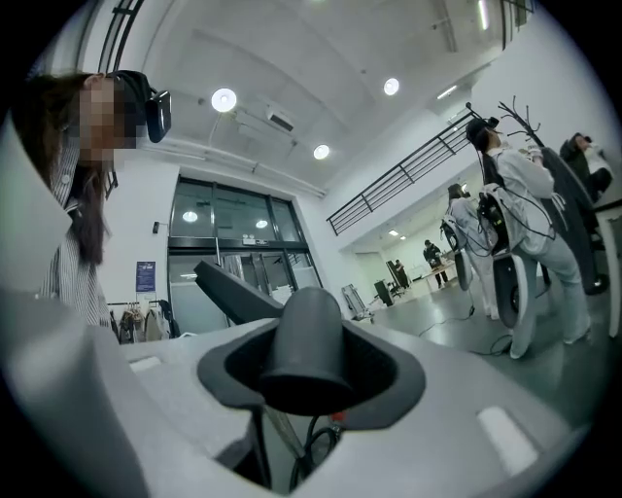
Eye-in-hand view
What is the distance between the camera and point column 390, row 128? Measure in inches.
157.6

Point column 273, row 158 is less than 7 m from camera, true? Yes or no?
Yes.

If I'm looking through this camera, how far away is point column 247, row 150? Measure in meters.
3.667

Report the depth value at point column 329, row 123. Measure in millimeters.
3825

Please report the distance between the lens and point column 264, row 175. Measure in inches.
163.4

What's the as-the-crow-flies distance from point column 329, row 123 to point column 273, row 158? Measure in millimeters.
2137

